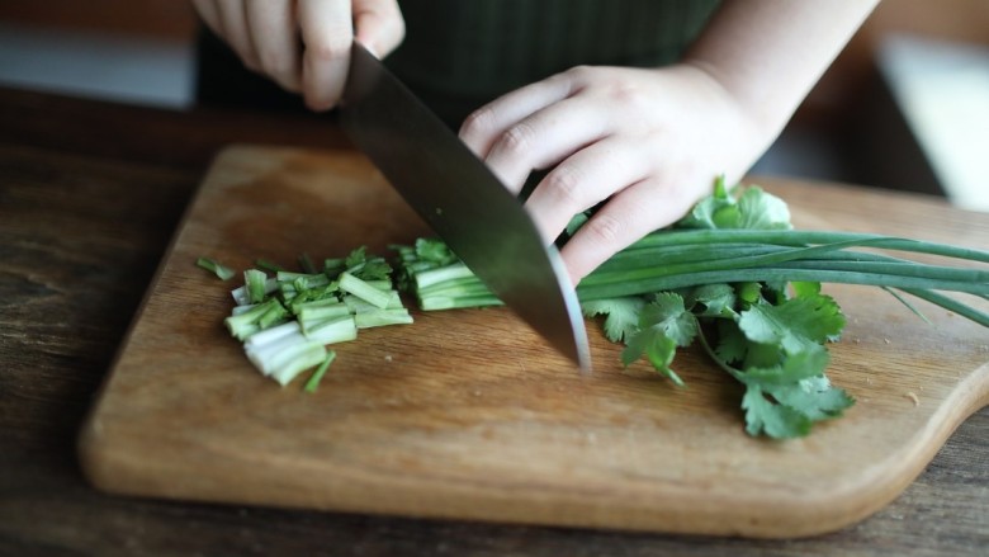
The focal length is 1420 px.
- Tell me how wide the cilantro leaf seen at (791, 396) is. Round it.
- Approximately 0.04 meters.
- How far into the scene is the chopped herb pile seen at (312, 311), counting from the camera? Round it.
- About 0.61 meters from the camera.
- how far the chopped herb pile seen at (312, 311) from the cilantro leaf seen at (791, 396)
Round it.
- Roughly 0.21 meters.
